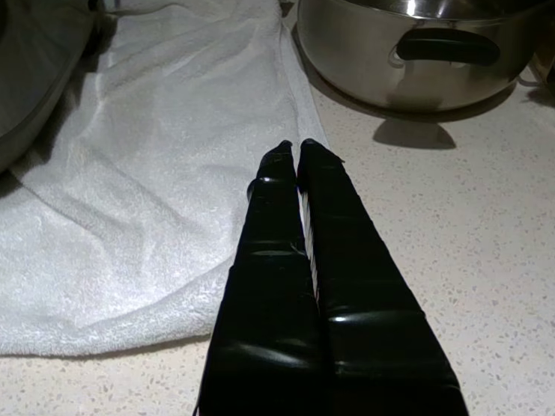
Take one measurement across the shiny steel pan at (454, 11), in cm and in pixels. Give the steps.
True size ~ 21.1 cm
Endpoints: (297, 11), (543, 11)
Size in pixels = 543 - 297 = 246 px
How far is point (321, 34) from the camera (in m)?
0.449
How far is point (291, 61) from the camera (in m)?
0.529
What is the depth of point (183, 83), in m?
0.501
